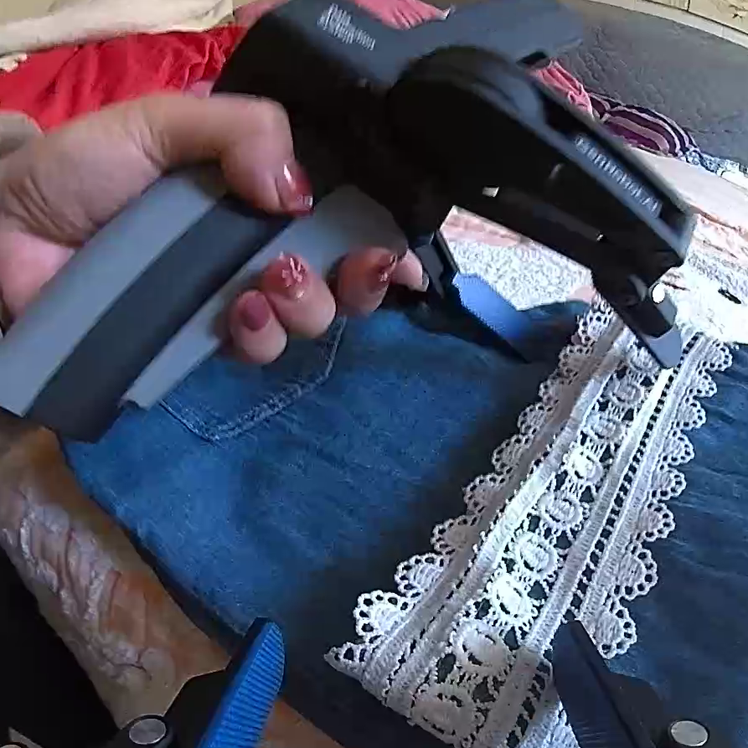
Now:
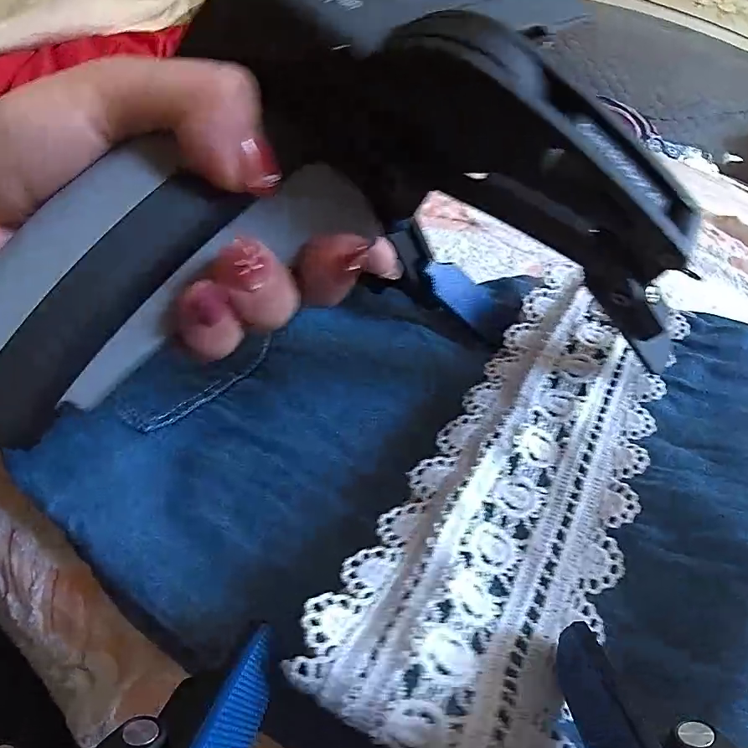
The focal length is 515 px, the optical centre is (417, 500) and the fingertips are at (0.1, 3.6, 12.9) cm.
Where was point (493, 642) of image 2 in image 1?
[528, 640]
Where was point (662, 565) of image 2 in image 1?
[693, 577]
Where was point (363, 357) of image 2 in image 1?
[425, 378]
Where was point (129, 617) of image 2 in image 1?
[195, 620]
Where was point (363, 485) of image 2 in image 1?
[427, 500]
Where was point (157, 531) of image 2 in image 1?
[226, 539]
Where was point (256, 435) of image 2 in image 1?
[324, 450]
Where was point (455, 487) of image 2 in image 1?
[503, 501]
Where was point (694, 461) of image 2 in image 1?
[728, 486]
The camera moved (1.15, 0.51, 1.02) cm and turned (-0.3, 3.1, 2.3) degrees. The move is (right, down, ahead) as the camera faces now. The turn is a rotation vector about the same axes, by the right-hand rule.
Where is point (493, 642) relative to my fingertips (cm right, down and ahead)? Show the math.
Match in image 1: (528, 640)
Lens distortion: too large to triangulate
Estimated depth: about 12.2 cm
Right of the camera: about 1.9 cm
Down from the camera: about 3.5 cm
Offset = (right, down, depth) - fingertips = (1.9, 3.5, 12.2) - (0.1, 3.6, 12.9) = (1.8, -0.1, -0.7) cm
Between the fingers? yes
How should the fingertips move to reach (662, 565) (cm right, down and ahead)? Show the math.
Match in image 1: (693, 577)
Lens distortion: too large to triangulate
Estimated depth: about 13.5 cm
Right of the camera: about 7.0 cm
Down from the camera: about 1.9 cm
Offset = (right, down, depth) - fingertips = (7.0, 1.9, 13.5) - (0.1, 3.6, 12.9) = (6.9, -1.7, 0.6) cm
Between the fingers? no
